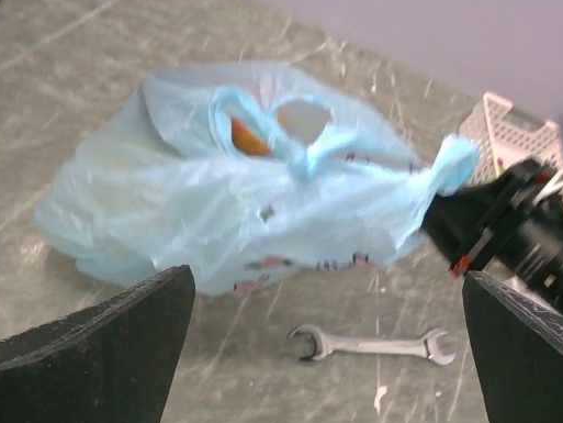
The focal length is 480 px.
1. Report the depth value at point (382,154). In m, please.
Close to 0.39 m.
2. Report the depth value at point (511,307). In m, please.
Close to 0.10 m.
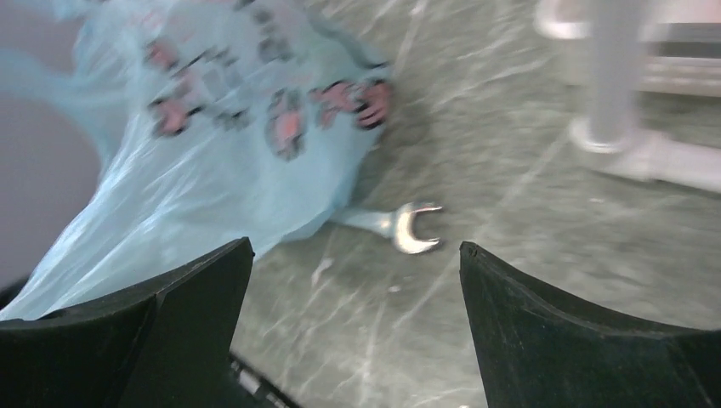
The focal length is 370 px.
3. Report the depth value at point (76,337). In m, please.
Close to 0.06 m.
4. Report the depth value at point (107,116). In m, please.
Close to 0.34 m.
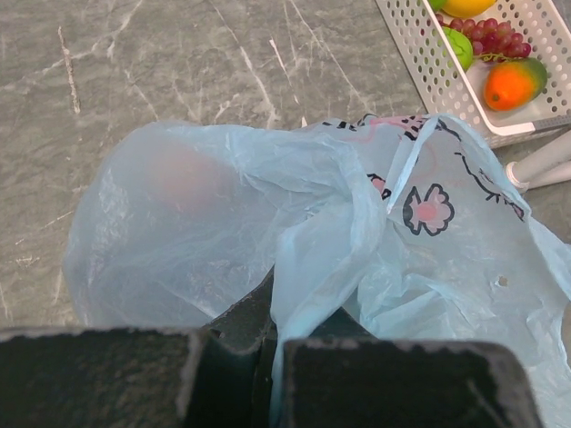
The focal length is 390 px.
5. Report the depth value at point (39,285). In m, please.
Close to 0.34 m.
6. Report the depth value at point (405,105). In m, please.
Close to 0.49 m.
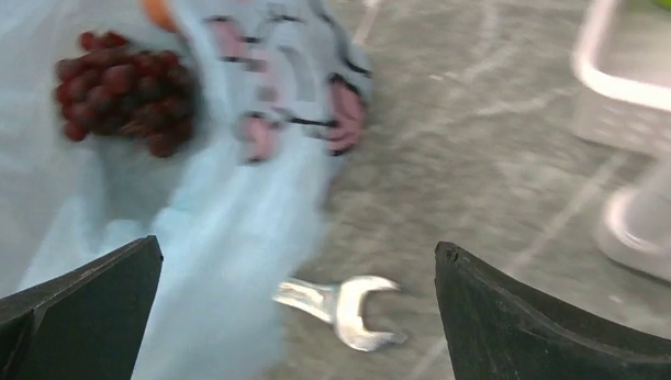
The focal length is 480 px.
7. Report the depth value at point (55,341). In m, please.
Close to 0.09 m.
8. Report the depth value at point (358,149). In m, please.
Close to 0.34 m.
